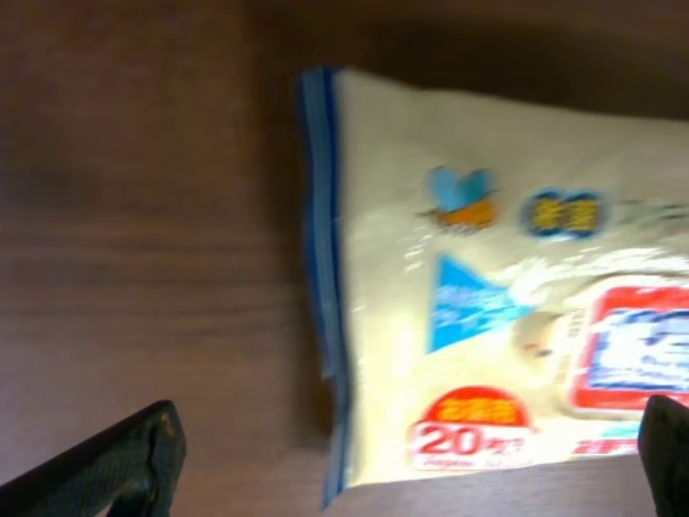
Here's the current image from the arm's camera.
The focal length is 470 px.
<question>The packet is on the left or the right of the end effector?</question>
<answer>right</answer>
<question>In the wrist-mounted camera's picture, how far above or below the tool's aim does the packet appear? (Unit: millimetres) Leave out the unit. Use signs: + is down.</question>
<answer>-19</answer>
